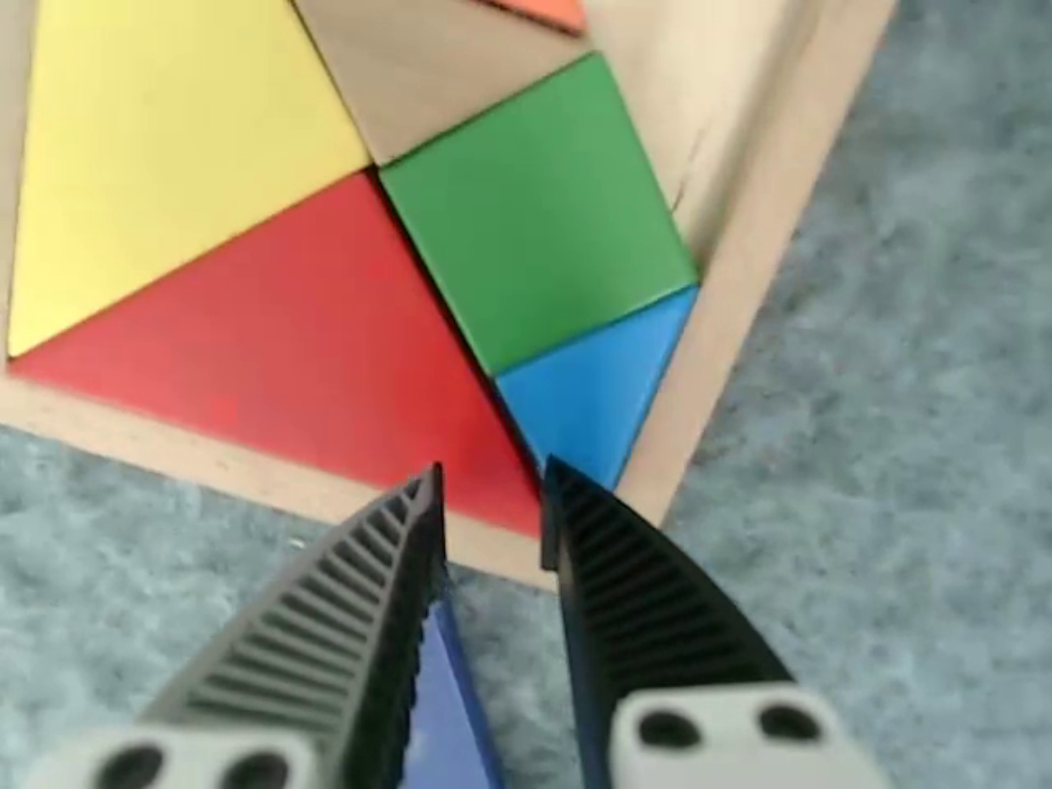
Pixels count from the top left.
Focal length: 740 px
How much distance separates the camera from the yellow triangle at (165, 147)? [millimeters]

107

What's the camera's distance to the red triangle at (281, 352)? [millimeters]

117

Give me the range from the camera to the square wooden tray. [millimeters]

110

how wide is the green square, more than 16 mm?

Yes.

